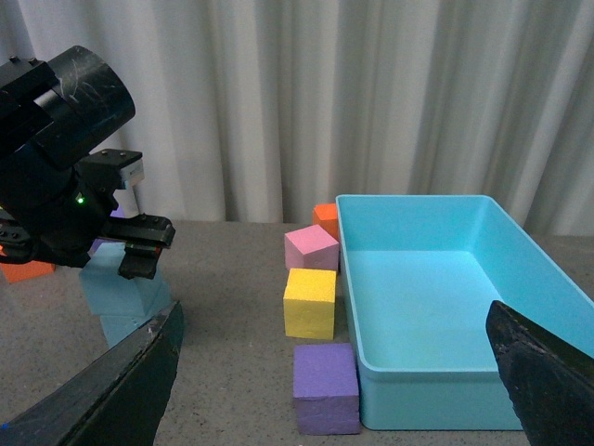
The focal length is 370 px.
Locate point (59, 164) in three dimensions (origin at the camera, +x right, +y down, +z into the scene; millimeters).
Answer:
(-168, -44, 259)

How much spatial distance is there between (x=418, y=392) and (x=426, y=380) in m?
0.02

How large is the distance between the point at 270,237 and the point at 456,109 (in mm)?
396

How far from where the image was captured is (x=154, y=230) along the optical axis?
1.098ft

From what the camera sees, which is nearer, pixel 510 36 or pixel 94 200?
pixel 94 200

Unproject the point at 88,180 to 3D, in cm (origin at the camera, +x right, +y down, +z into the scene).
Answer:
(-18.4, -4.1, 32.3)

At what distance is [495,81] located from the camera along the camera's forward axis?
0.57 m

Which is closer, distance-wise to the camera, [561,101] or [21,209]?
[21,209]

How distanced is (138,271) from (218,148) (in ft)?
1.22

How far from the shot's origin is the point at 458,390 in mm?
309

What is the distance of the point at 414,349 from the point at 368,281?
13.6cm

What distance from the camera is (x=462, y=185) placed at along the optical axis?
67.8 centimetres

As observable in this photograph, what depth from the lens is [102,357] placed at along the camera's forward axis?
7.5cm

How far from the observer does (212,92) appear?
61.4 cm

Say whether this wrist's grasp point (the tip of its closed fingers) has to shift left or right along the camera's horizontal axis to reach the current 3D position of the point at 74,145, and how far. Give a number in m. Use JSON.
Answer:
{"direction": "left", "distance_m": 0.164}

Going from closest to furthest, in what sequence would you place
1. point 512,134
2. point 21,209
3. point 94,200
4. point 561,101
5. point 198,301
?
point 21,209
point 94,200
point 198,301
point 561,101
point 512,134

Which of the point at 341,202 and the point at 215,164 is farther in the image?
the point at 215,164

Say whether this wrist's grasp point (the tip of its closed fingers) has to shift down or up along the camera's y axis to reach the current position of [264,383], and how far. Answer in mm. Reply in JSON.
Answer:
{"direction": "down", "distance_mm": 148}

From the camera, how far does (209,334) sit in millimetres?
464

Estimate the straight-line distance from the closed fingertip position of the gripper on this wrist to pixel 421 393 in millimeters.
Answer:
262

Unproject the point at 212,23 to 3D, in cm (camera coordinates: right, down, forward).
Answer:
(-13.4, -32.0, 57.6)

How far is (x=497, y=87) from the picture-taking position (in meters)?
0.57

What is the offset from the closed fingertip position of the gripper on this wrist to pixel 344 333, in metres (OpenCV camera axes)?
(0.051, 0.109, 0.362)

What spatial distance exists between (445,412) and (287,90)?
525 millimetres

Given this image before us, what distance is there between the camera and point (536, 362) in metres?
0.08

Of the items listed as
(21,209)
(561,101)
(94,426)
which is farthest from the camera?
(561,101)

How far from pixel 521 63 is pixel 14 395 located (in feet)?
2.67
